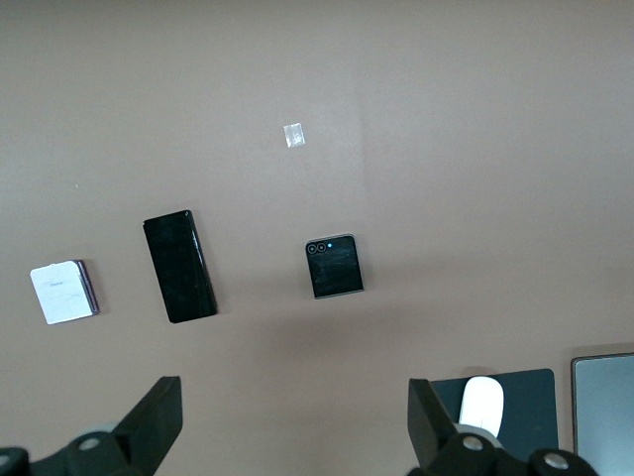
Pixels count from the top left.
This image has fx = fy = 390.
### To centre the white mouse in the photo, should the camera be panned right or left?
right

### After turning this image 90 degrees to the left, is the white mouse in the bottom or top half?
top

